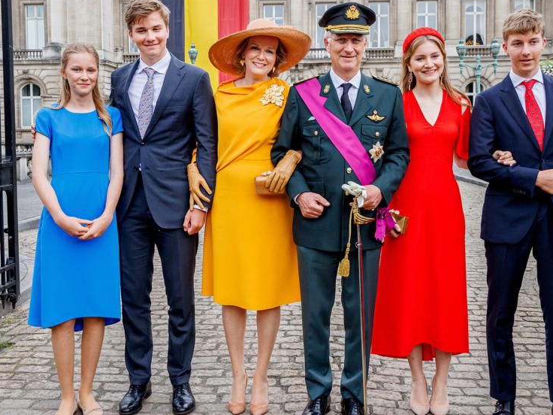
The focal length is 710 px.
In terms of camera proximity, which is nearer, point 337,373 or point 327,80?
point 327,80

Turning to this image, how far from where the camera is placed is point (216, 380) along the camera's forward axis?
4.93 meters

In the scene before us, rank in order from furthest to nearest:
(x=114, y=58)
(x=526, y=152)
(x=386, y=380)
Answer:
(x=114, y=58), (x=386, y=380), (x=526, y=152)

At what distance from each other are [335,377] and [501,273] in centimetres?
149

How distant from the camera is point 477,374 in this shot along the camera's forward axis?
5049 mm

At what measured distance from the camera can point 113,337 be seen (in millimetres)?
6134

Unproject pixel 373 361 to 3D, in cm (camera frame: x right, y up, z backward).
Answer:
(73, -115, -535)

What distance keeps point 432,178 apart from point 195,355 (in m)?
2.45

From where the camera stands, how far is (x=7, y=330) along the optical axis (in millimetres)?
6289

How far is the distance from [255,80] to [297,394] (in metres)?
2.02

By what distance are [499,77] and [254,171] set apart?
4154cm

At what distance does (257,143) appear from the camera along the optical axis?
4175 mm

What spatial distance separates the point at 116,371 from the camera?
17.0 ft

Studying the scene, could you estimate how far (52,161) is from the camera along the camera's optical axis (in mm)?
4145

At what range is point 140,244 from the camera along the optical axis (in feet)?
14.5

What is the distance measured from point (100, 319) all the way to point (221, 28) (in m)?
6.60

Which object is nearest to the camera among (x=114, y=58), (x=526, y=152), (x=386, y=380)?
(x=526, y=152)

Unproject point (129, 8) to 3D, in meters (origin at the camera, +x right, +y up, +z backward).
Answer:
(-0.89, 1.21, -4.30)

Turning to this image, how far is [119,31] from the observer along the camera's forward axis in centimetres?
4634

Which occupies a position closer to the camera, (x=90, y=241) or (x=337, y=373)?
(x=90, y=241)

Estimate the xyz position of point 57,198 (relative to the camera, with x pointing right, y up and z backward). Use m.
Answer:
(-1.25, 0.05, -4.08)

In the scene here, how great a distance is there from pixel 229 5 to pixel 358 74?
263 inches

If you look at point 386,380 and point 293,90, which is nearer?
point 293,90
